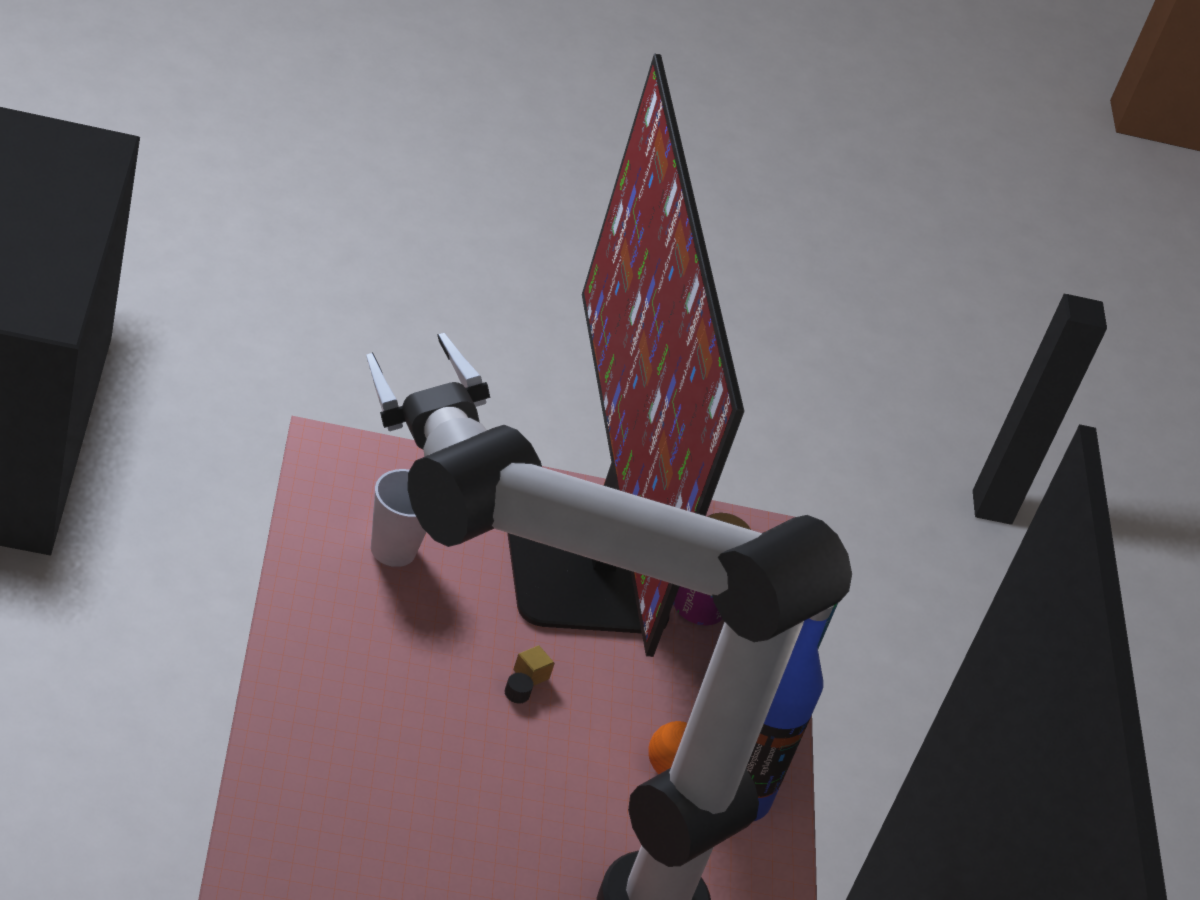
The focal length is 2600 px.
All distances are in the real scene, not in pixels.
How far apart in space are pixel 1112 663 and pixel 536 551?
639mm

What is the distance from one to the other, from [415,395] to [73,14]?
2.734 meters

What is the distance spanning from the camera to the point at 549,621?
110.11 inches

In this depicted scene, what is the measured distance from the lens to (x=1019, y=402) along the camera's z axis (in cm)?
434.0

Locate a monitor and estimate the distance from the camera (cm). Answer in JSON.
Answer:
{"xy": [645, 378], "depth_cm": 268.5}

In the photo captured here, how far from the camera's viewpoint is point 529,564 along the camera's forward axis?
9.355ft

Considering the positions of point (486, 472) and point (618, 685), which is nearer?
point (486, 472)

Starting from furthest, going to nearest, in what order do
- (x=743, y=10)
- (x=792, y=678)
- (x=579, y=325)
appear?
1. (x=743, y=10)
2. (x=579, y=325)
3. (x=792, y=678)

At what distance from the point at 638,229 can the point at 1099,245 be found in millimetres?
2578

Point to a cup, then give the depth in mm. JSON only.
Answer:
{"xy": [394, 521], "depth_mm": 2758}

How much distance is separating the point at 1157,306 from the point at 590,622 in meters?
2.536

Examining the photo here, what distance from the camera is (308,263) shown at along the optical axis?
4.546 m

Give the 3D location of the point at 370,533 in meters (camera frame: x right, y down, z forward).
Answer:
(-0.251, 0.091, 2.843)

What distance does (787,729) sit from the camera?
8.435 ft

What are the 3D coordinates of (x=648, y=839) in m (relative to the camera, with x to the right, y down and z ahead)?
(0.045, 0.365, 2.435)

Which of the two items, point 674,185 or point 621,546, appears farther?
point 674,185

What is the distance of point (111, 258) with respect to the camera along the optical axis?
12.842ft

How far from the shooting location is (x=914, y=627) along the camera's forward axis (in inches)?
166.96

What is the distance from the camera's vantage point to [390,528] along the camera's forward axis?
2.768 m
